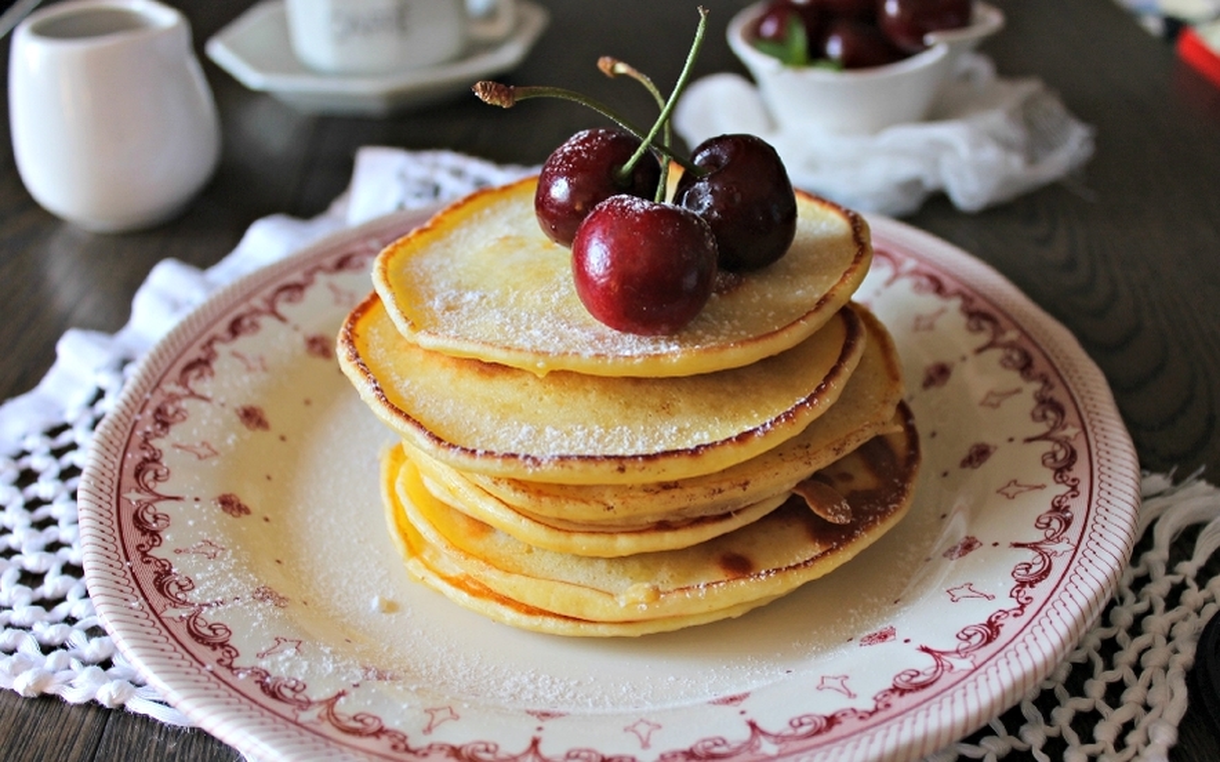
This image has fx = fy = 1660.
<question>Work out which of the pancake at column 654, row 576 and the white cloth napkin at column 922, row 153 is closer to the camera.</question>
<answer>the pancake</answer>
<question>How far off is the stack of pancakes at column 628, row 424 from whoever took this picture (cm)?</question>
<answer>30.9 cm</answer>
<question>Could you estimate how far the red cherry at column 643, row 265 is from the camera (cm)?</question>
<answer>29.9 cm</answer>
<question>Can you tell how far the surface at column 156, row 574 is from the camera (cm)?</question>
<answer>31.0 cm</answer>
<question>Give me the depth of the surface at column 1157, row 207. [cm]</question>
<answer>48.2 cm</answer>
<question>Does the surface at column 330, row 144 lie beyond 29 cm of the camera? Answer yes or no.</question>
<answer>yes</answer>
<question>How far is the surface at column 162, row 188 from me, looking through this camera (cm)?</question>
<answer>47.0 cm</answer>
